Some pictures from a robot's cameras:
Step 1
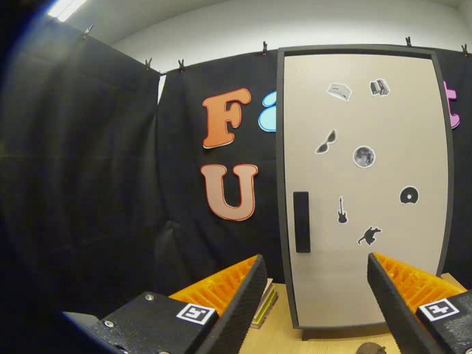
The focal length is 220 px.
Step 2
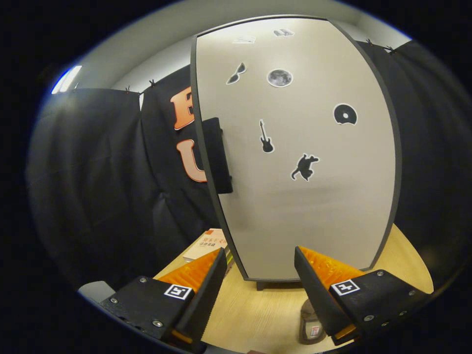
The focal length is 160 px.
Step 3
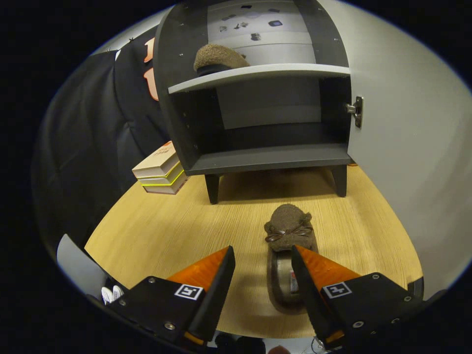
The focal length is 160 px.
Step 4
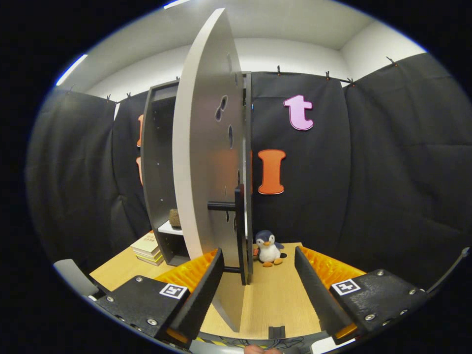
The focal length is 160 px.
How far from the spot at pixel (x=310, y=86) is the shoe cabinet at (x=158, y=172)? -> Best guess: 0.993 m.
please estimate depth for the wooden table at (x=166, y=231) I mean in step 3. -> About 0.342 m from the camera.
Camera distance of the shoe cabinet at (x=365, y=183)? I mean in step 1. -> The shoe cabinet at (x=365, y=183) sits about 0.351 m away.
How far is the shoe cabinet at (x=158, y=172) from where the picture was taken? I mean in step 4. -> It's 0.579 m away.
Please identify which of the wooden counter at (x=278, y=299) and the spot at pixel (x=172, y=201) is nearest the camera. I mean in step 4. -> It looks like the wooden counter at (x=278, y=299) is nearer.
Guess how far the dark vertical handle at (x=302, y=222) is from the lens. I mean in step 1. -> Close to 0.388 m.
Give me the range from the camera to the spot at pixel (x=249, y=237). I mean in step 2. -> I'd estimate 0.311 m.
